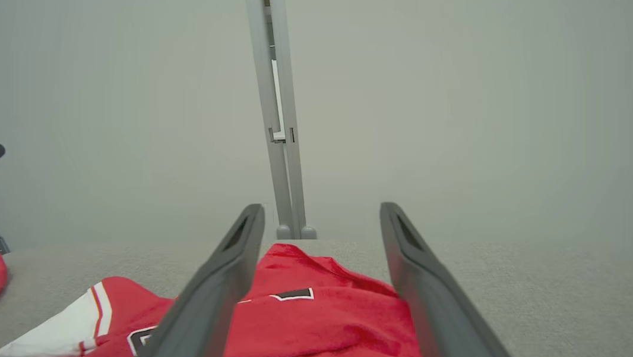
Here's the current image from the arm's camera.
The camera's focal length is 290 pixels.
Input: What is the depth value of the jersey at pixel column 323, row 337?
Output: about 23.6 cm
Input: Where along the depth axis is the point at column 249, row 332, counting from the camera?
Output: about 23.6 cm
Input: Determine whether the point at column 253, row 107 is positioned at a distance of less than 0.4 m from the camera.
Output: no
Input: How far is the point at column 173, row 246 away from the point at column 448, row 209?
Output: about 61.4 cm
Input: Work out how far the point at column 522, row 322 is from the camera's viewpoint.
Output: about 28.1 cm
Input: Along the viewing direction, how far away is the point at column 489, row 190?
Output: about 69.5 cm
